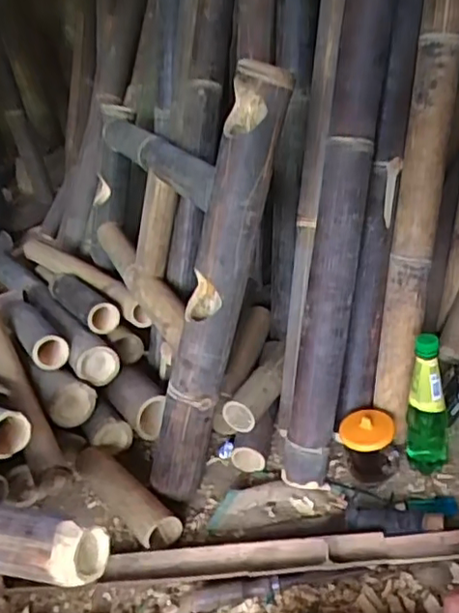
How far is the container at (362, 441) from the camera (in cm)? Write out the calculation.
Endpoints: (366, 407), (366, 483)
True span ≈ 11.2 cm
Span in the image = 483 − 407 = 76 px
Focal length ≈ 610 px
Distance from the camera = focal length × true span ÷ span in the image = 610 × 11.2 ÷ 76 = 89.9 cm
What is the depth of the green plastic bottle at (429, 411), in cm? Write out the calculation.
Endpoints: (429, 333), (426, 473)
True span ≈ 19.9 cm
Span in the image = √((429 − 426)² + (473 − 333)²) = 140 px
Distance from the camera = focal length × true span ÷ span in the image = 610 × 19.9 ÷ 140 = 86.7 cm
